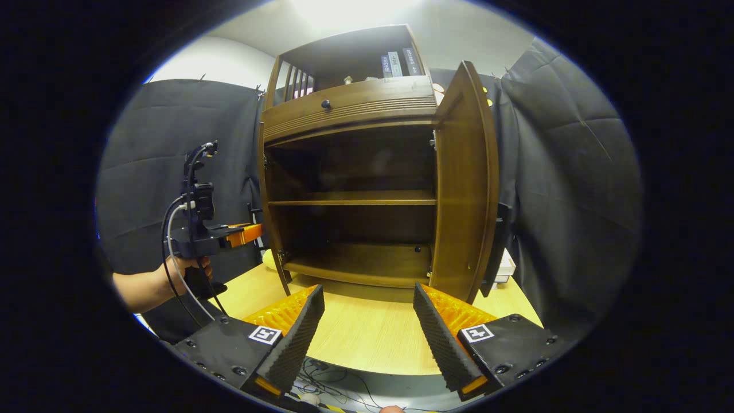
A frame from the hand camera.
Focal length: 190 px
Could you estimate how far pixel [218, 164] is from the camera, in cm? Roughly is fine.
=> Approximately 93 centimeters.
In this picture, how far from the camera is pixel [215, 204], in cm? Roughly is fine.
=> Approximately 90 centimeters.
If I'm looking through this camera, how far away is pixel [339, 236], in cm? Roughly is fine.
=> Approximately 93 centimeters.
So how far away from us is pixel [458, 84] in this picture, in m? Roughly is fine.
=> Approximately 0.14 meters.
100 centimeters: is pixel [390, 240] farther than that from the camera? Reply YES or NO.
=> NO.
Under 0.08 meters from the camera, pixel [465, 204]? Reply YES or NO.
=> NO.
